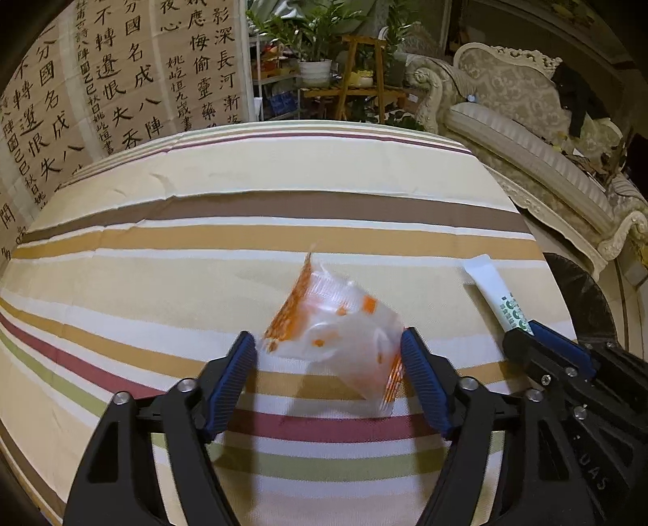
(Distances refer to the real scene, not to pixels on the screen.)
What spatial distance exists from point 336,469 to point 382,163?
0.25m

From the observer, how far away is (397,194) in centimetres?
19.5

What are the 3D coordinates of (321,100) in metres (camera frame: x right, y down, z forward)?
(-0.028, -0.911, 1.084)

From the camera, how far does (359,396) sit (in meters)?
0.11

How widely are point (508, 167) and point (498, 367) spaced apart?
1.51 m

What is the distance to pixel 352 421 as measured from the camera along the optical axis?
9.8 centimetres

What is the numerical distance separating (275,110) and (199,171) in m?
1.20

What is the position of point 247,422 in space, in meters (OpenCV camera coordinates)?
(-0.037, 0.070, 0.095)

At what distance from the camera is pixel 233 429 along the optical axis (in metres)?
0.09

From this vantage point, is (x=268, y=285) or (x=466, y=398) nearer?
(x=466, y=398)

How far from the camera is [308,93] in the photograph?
879 mm

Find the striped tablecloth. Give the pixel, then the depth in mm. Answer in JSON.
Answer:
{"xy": [284, 174], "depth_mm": 208}

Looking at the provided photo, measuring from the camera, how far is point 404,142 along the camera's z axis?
0.870 feet

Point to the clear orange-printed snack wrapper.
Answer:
(336, 328)

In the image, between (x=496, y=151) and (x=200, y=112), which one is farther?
(x=496, y=151)

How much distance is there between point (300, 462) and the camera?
0.281 ft

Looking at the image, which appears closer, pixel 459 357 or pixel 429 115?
pixel 459 357

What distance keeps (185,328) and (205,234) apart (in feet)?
0.24

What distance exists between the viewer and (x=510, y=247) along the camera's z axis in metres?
0.17
